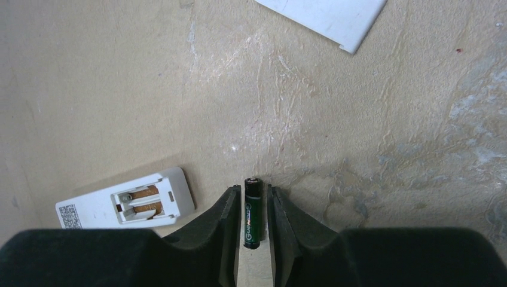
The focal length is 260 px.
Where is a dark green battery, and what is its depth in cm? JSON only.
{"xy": [252, 182], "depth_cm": 15.2}
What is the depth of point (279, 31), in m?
0.138
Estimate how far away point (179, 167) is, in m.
0.181
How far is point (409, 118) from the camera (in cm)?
11.8
